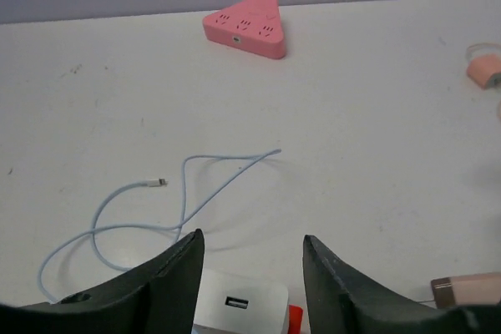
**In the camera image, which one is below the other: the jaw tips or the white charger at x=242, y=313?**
The white charger at x=242, y=313.

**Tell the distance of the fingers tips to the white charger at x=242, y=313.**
51 mm.

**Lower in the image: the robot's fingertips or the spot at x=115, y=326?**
The spot at x=115, y=326.

